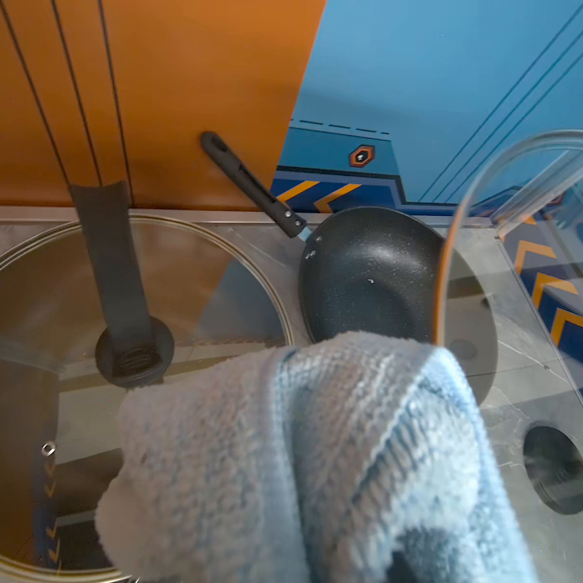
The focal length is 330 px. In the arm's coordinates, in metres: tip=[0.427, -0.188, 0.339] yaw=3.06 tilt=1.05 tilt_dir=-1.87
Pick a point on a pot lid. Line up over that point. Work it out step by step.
Pot lid: at (13, 456)
Going straight down, the gripper lands at: (209, 487)
Error right in the image ≈ -0.168 m
Error up in the image ≈ 0.019 m
Image right, in the arm's axes = (cos(yaw), sin(yaw)) = (cos(3.06), sin(3.06)) = (-0.997, 0.082)
Image up, in the arm's axes = (-sin(yaw), cos(yaw)) = (-0.082, -0.997)
Move = error right × image right + error up × image up = -0.168 × (-0.997, 0.082) + 0.019 × (-0.082, -0.997) = (0.166, -0.033) m
New position = tip + move = (0.427, -0.188) + (0.166, -0.033) = (0.593, -0.221) m
Distance to move = √(0.166² + (-0.033)²) = 0.169 m
Lined up before the move (within 0.02 m)? 0.169 ≥ 0.02, so no
